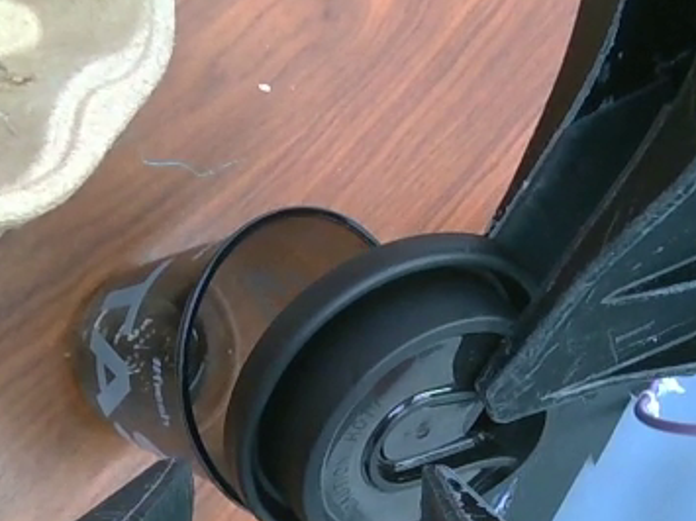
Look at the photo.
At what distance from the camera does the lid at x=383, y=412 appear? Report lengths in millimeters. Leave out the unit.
165
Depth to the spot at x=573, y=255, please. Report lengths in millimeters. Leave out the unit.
164
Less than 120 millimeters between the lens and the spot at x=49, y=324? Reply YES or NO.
NO.
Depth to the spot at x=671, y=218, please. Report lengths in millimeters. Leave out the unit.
158
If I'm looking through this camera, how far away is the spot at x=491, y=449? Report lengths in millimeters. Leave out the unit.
189
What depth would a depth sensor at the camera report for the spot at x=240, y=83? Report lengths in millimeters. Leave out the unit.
320
